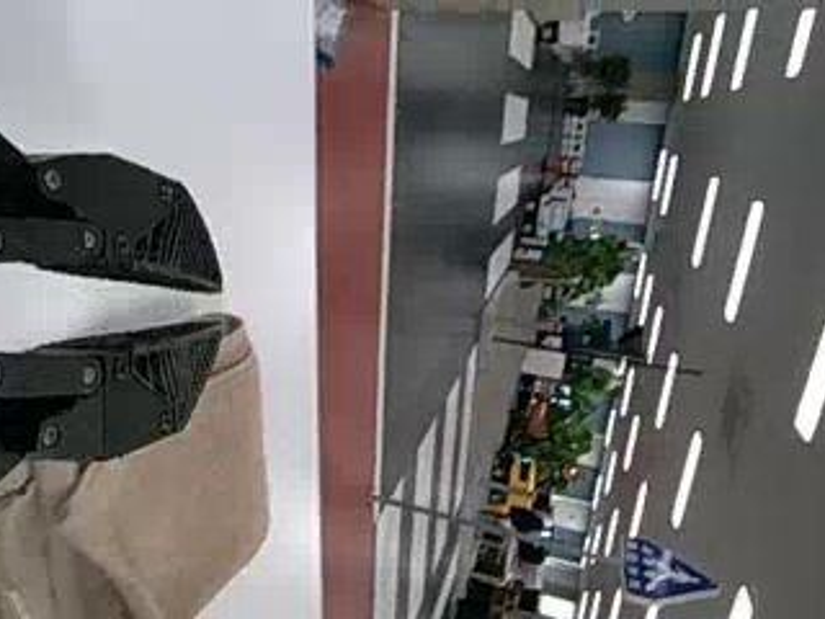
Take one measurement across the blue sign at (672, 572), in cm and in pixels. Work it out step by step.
Physical span ≈ 45.2 cm
Edge pixels: (625, 572), (705, 572)
Span in pixels = 705 − 625 = 80 px
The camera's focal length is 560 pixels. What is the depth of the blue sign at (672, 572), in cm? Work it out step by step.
Depth = focal length × physical span ÷ span in pixels = 560 × 45.2 ÷ 80 = 316.4 cm
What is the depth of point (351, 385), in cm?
307.6
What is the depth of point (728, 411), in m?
5.559
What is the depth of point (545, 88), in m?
9.578
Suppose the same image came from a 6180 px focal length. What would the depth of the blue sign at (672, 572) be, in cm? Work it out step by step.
Depth = focal length × physical span ÷ span in pixels = 6180 × 45.2 ÷ 80 = 3491.7 cm
